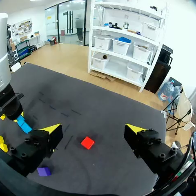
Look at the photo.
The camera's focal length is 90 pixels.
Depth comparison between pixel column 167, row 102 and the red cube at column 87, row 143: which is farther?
pixel column 167, row 102
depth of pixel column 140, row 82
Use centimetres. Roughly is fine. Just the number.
146
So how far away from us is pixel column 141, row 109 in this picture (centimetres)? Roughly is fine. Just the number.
37
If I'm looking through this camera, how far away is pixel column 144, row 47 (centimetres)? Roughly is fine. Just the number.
110
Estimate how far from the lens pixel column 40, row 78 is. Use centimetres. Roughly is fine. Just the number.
45
